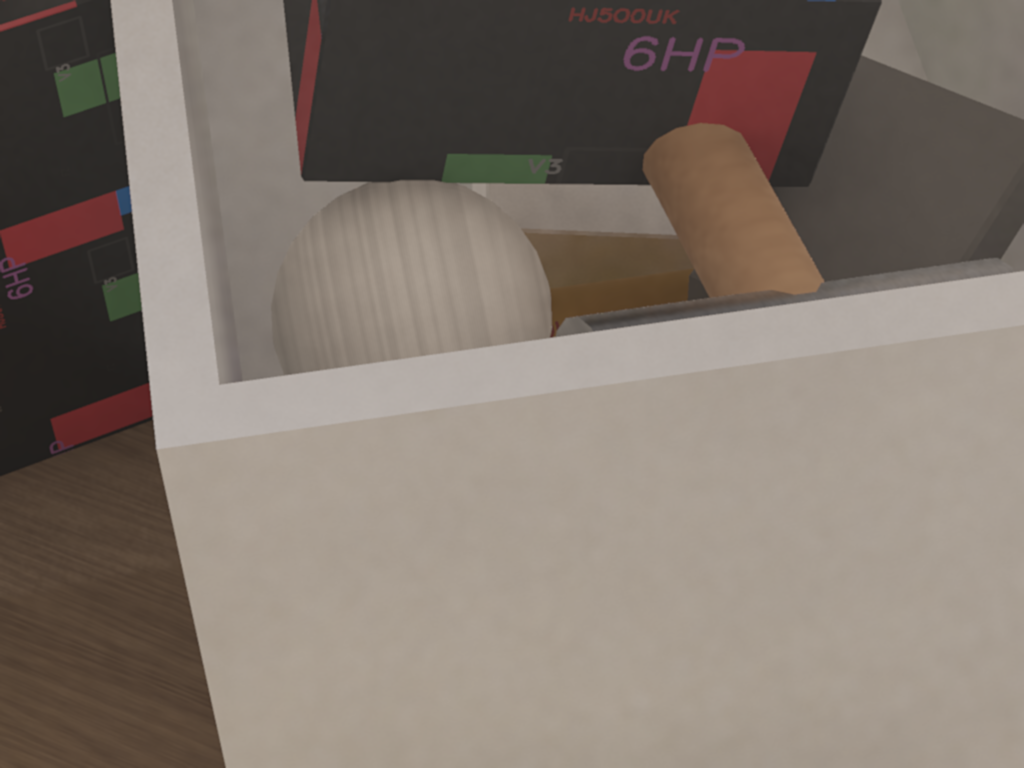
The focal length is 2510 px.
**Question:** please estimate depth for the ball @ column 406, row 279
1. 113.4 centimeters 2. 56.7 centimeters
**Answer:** 2

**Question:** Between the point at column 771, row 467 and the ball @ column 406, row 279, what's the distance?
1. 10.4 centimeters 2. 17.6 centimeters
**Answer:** 1

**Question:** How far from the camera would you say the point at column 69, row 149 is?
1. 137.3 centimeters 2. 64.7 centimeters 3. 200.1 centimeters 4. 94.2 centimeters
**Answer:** 2

